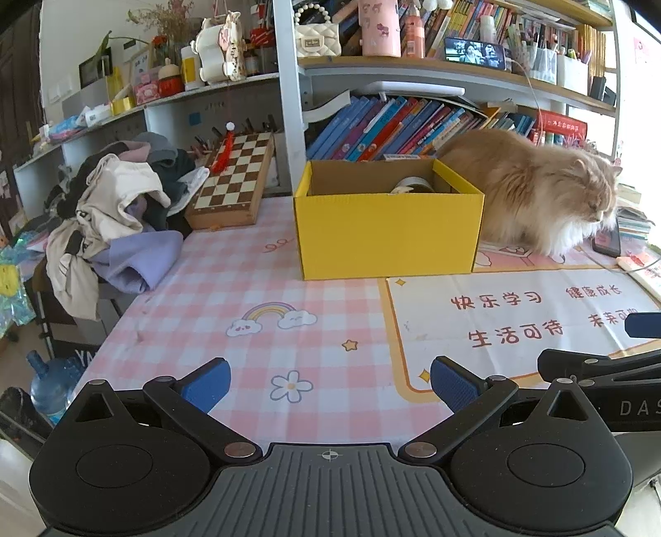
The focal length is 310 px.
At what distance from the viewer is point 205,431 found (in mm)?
65

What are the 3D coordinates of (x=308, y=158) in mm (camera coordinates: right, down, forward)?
(-60, -323, 743)

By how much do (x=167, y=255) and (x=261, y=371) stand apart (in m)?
0.280

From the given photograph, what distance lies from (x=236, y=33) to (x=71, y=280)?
646 millimetres

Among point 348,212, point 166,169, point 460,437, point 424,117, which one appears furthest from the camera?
point 424,117

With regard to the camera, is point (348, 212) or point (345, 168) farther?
point (345, 168)

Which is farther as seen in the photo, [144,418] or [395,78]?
[395,78]

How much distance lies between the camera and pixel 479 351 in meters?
0.291

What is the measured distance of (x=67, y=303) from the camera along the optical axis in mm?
477

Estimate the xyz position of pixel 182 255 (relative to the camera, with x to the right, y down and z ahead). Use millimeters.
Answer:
(-265, -53, 501)

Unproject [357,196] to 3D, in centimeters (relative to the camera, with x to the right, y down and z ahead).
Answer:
(3.0, -10.2, 34.3)

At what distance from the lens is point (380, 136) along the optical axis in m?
0.700

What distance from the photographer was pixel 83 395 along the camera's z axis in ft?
0.221

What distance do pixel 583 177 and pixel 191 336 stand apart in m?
0.586

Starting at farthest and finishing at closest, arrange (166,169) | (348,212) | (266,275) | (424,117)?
(424,117) → (166,169) → (266,275) → (348,212)

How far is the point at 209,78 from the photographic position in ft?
1.660

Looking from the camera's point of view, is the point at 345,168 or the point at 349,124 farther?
the point at 349,124

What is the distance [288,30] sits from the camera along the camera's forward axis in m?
0.484

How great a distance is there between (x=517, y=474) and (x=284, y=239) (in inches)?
19.84

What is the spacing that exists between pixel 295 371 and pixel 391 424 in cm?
10.6

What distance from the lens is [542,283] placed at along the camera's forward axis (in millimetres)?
376

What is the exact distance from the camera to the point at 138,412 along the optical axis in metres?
0.078

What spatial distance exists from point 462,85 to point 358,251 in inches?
27.59
